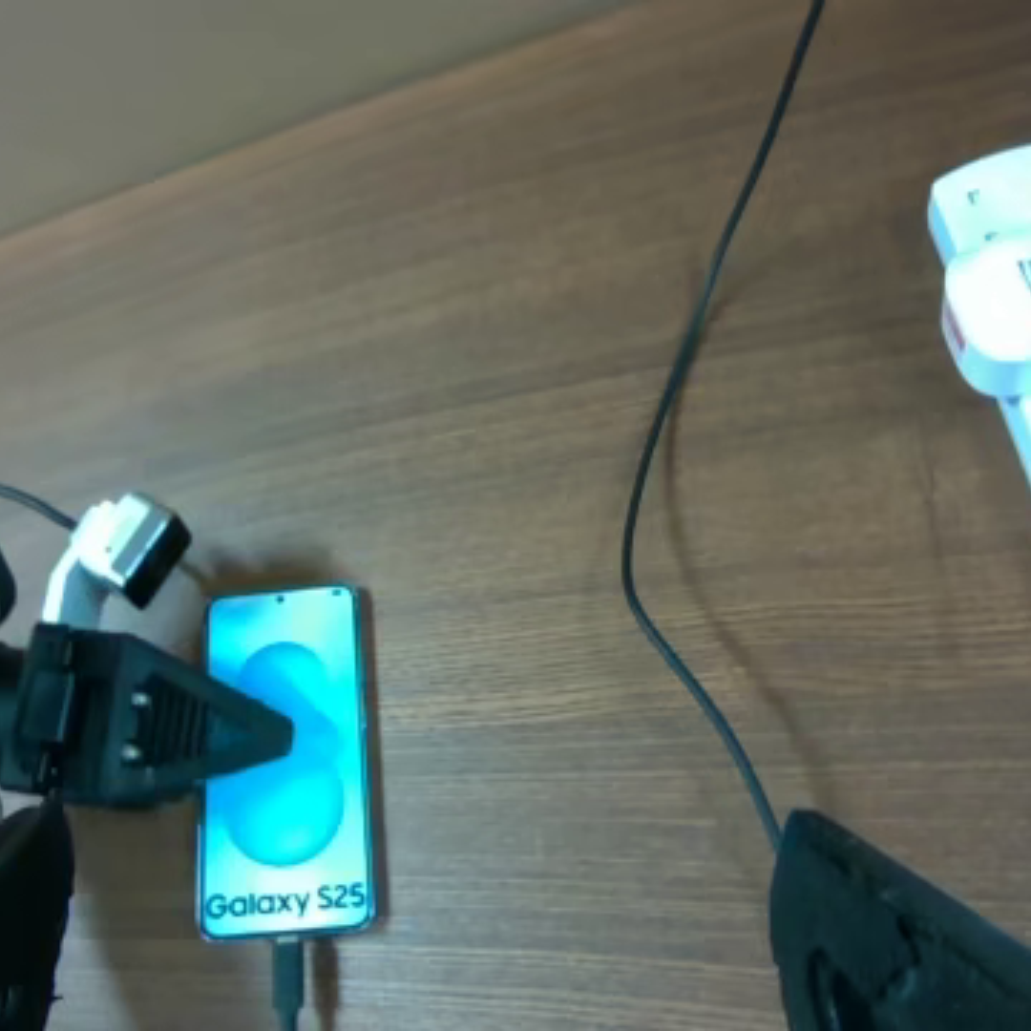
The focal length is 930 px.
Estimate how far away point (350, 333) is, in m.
0.49
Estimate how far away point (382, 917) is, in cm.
36.4
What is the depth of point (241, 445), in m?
0.49
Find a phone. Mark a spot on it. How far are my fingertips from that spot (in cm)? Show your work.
Where the fingertips would meet: at (418, 854), depth ≈ 9.5 cm
Phone: at (287, 814), depth ≈ 38.3 cm
Forward = object depth - fingertip depth = 38.3 - 9.5 = 28.8 cm
Right of the fingertips ≈ -5.5 cm
Down from the fingertips ≈ 9.0 cm
Straight-line distance = sqrt(forward^2 + right^2 + down^2) = sqrt(28.8^2 + (-5.5)^2 + 9.0^2) = 30.7 cm
